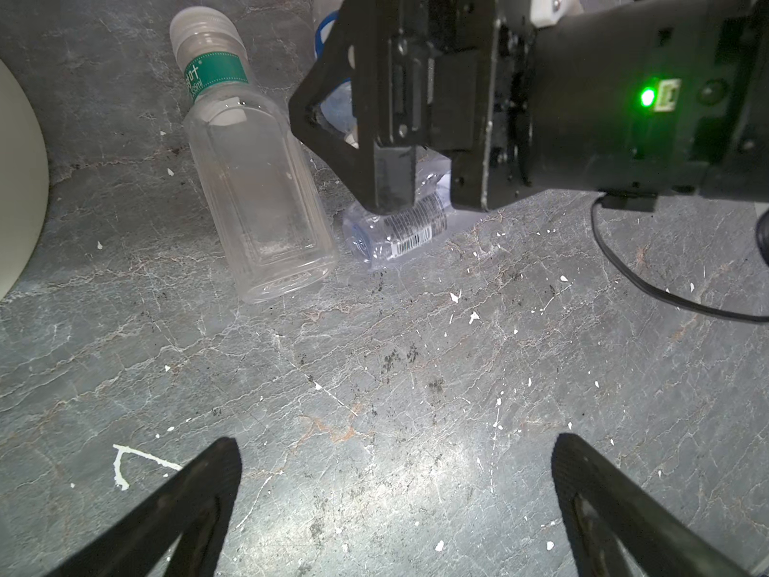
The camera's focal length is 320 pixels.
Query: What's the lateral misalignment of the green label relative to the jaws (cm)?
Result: left 10.5
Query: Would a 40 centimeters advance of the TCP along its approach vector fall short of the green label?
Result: No
